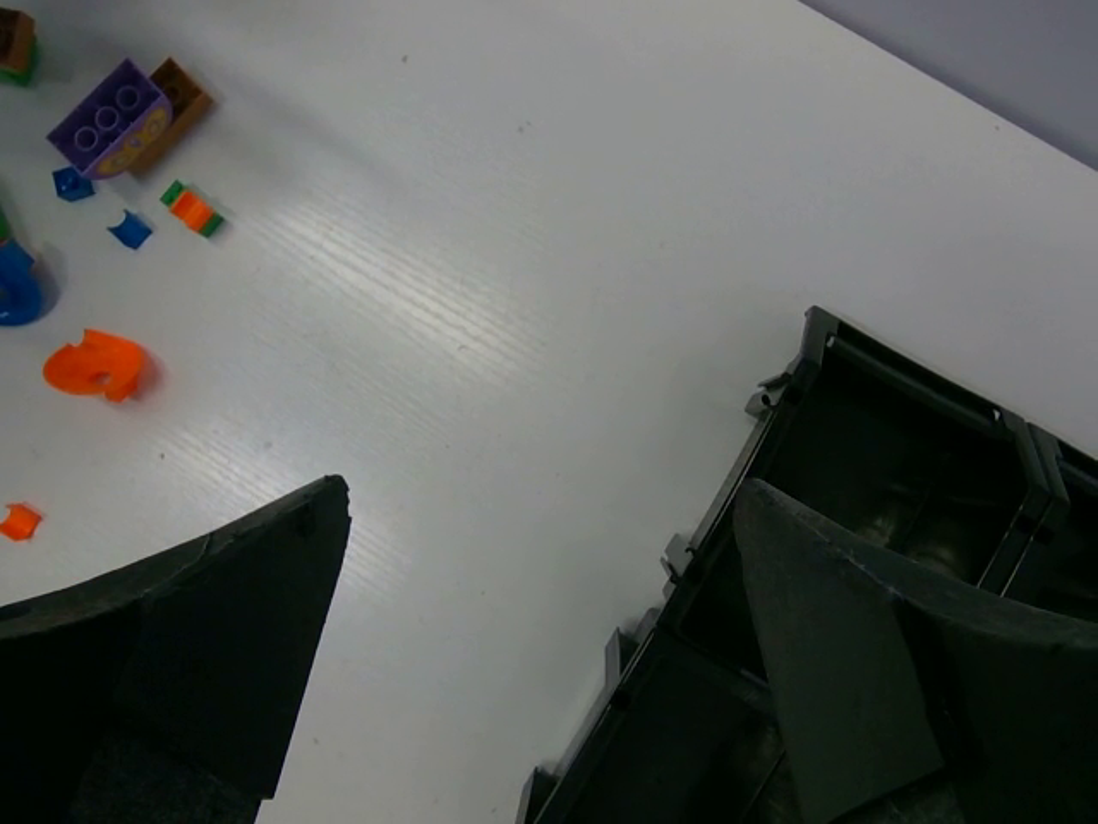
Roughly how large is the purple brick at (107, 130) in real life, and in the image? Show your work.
Real span: about 6.3 cm
Opposite edges: (72, 165), (155, 85)
Span in pixels = sqrt((155 - 72)^2 + (165 - 85)^2) = 115 px
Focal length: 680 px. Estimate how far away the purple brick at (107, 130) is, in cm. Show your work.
Distance from the camera = focal length * real span / span in pixels = 680 * 6.3 / 115 = 37.3 cm
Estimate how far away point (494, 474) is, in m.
0.377
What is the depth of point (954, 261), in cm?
37.0
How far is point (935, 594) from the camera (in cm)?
8.2
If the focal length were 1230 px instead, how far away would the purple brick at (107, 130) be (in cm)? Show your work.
Distance from the camera = focal length * real span / span in pixels = 1230 * 6.3 / 115 = 67.4 cm
